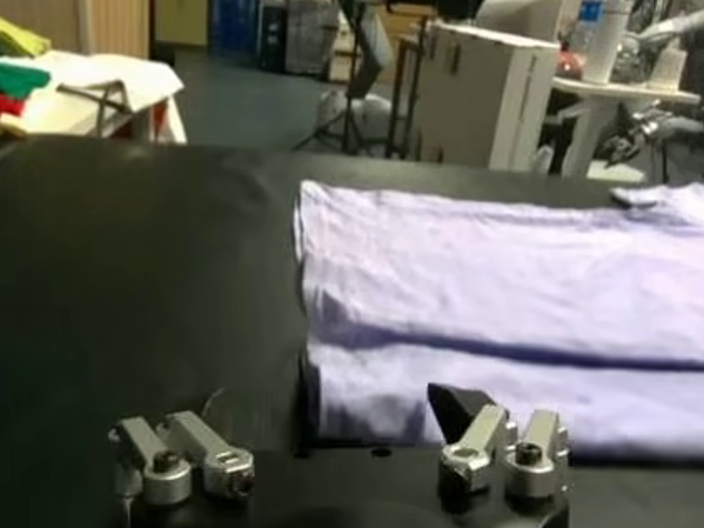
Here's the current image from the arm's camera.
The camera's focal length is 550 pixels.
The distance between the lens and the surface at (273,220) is 0.438 meters.
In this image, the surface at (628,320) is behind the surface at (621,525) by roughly 0.138 meters.
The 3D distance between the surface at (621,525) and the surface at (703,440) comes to 0.077 meters.
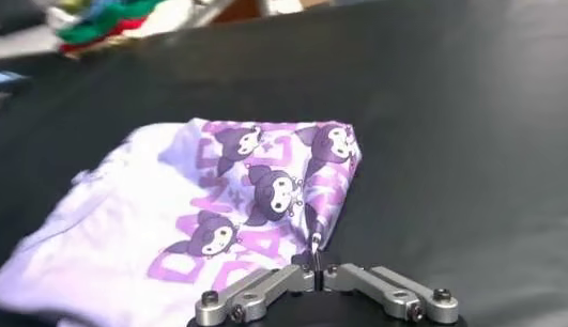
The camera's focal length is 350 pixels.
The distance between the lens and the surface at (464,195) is 0.239 meters.
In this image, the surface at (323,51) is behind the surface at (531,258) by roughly 0.303 meters.
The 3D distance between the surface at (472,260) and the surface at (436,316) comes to 0.085 meters.
